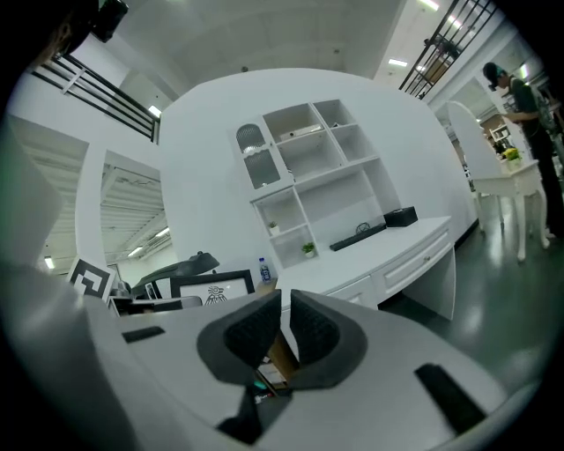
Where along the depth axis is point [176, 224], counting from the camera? approx. 1250 mm
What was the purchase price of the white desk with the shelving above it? The photo does not show what the white desk cost, so its price cannot be determined.
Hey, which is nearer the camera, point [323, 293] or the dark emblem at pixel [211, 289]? the dark emblem at pixel [211, 289]
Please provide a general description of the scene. The photo is a wide, fisheye view of a bright indoor space, with dark gripper jaws in the foreground. A white desk with a shelving unit stands against a white wall, holding a few small items such as potted plants. On the right, a person in dark clothing stands near a white table with slender legs.
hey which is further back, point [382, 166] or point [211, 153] point [211, 153]
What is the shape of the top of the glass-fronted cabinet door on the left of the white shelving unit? Rounded, like an arch
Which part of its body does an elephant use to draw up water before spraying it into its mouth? An elephant uses its trunk to draw up water.
